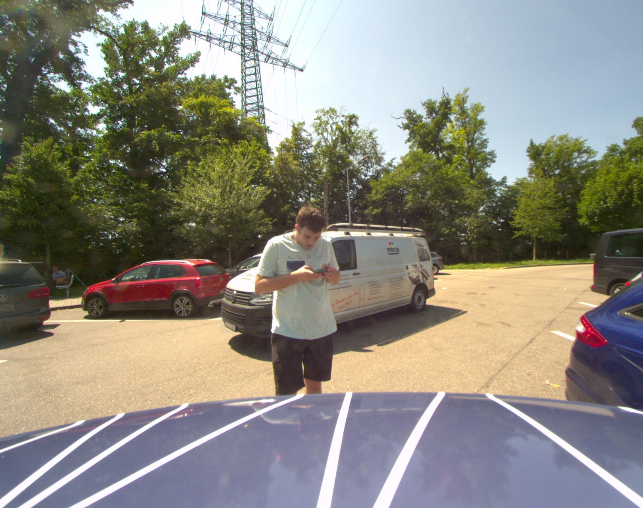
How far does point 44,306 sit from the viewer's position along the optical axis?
21.5 ft

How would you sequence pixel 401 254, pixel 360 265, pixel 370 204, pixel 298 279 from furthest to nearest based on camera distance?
pixel 370 204
pixel 401 254
pixel 360 265
pixel 298 279

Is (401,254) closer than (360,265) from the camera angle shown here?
No

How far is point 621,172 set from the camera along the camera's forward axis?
896 inches

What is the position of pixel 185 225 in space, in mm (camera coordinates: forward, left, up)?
(19045, 8664, 1866)

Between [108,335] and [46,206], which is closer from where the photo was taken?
[108,335]

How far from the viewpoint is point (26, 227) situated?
1253 cm

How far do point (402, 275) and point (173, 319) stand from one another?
20.5 feet

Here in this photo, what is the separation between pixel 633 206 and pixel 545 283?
63.5ft

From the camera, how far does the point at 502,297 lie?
28.1 feet

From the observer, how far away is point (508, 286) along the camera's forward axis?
1118 cm

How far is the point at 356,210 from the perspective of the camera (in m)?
28.6

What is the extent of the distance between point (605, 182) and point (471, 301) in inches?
1155

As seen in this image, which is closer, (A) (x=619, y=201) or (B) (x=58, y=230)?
(B) (x=58, y=230)

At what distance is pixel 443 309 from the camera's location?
24.1ft

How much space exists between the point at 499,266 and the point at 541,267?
3530mm

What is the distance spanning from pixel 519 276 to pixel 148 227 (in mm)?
24866

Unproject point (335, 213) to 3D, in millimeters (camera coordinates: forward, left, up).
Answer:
(27373, -1643, 4076)

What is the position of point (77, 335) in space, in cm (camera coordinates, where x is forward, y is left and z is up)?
(673, 535, -183)

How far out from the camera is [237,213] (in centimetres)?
1693

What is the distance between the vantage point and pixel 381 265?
5.67 meters

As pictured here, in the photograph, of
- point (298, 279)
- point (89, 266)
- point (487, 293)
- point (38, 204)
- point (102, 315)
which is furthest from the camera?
point (89, 266)

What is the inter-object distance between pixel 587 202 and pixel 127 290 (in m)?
34.6
